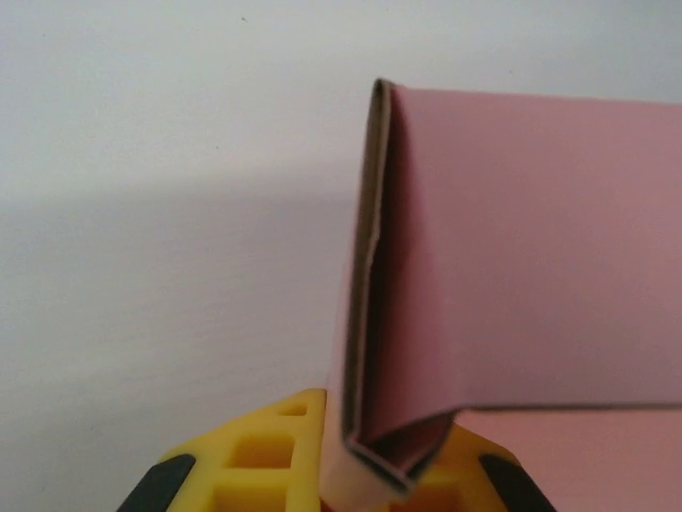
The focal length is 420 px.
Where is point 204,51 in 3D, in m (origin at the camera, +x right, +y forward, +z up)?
(-0.066, 0.204, 0.100)

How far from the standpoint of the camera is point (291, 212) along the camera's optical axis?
0.520ft

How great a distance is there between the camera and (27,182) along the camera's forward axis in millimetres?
146

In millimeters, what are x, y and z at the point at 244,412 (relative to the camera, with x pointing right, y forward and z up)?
(-26, 117, -44)

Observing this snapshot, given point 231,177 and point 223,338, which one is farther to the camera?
point 231,177

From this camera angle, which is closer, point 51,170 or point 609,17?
point 51,170

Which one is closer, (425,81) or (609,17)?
(425,81)

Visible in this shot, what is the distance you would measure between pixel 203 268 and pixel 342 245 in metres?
0.050

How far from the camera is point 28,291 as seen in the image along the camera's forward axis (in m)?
0.125

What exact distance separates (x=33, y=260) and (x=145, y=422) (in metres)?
0.065

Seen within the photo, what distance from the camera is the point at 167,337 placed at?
125 mm

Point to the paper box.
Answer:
(512, 245)

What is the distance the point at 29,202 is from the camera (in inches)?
5.60

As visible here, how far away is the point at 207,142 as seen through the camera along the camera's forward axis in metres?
0.171

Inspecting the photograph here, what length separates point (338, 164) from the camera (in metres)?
0.176

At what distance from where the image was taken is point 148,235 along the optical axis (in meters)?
0.143

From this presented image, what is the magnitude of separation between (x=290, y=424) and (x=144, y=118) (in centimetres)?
15.0

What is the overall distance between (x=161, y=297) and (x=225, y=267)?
2.2cm
